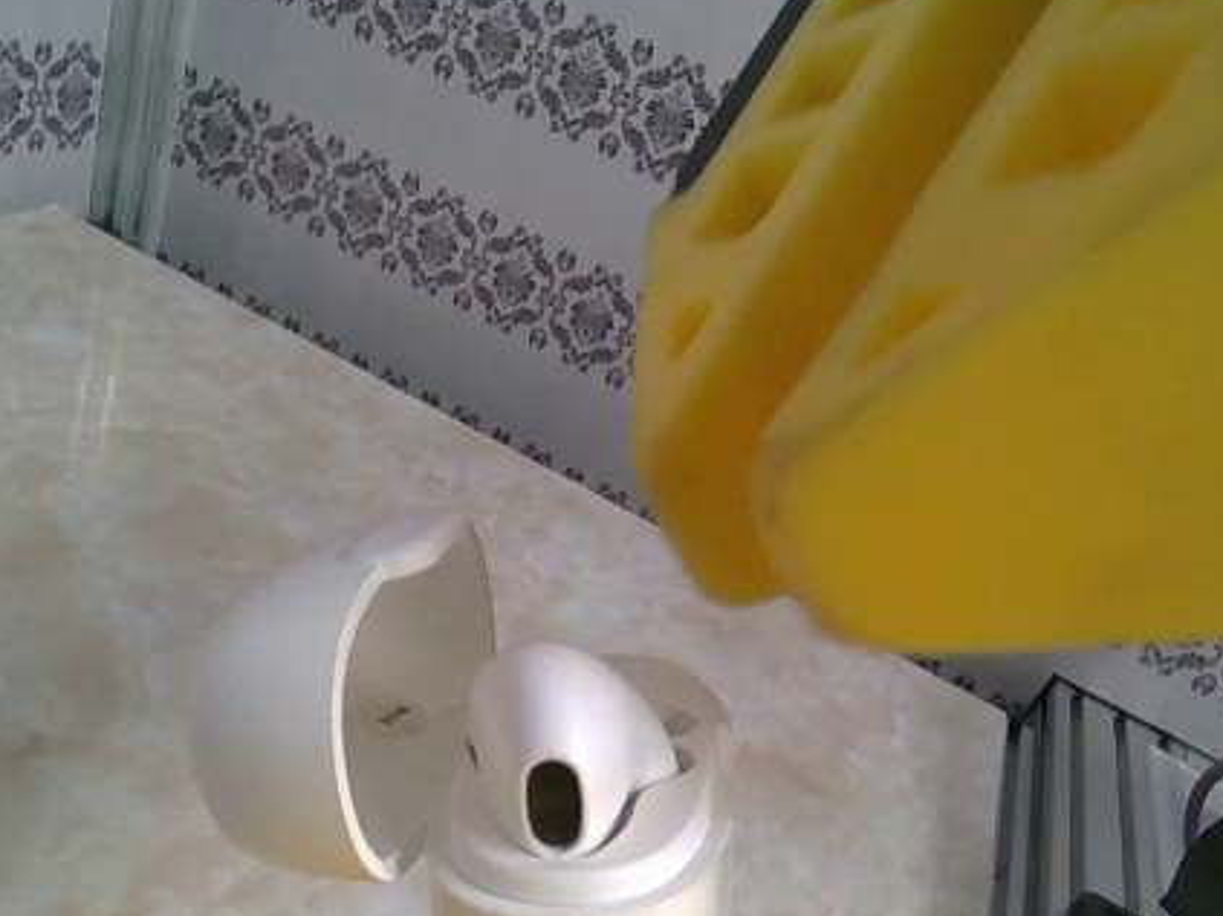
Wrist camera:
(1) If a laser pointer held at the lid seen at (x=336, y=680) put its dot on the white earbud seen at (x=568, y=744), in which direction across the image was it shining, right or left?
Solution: Right
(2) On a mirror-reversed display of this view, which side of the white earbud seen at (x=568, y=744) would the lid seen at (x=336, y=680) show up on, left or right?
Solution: Right
